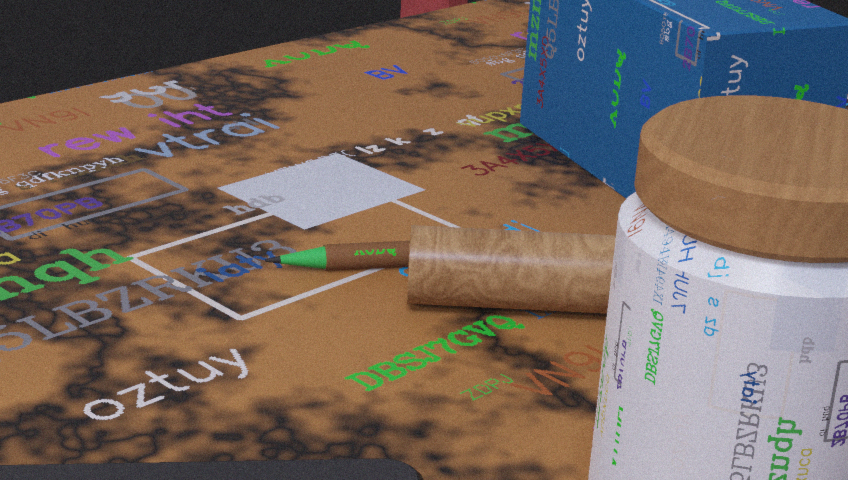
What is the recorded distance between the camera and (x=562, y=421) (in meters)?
0.413

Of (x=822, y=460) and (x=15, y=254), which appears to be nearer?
(x=822, y=460)

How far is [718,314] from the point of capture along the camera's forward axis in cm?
28.4

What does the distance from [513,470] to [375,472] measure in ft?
0.132

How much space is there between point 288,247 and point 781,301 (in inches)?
10.09

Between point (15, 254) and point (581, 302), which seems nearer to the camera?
point (581, 302)

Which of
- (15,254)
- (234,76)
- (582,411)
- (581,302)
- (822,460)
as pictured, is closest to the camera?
(822,460)

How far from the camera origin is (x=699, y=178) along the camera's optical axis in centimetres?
28.1

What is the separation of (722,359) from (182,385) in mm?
182

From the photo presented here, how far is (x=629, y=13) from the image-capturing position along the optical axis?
548mm

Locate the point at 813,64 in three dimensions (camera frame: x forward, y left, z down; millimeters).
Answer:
(528, -136, -61)

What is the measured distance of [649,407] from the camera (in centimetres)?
30.1

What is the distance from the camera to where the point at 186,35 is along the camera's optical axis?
3316 millimetres

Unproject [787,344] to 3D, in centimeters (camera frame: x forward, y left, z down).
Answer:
(28.3, -6.8, 2.0)

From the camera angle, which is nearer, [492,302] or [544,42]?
[492,302]

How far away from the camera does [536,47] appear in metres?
0.617

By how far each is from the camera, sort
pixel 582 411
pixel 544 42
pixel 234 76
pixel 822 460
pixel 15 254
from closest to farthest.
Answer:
pixel 822 460
pixel 582 411
pixel 15 254
pixel 544 42
pixel 234 76

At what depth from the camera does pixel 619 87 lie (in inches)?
22.06

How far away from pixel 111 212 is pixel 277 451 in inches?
6.62

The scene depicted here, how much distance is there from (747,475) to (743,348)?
28 millimetres

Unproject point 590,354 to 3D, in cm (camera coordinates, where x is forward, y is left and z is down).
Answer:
(45.0, -5.0, 3.4)

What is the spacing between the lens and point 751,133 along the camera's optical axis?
0.987 feet

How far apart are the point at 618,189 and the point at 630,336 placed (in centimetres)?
27.2
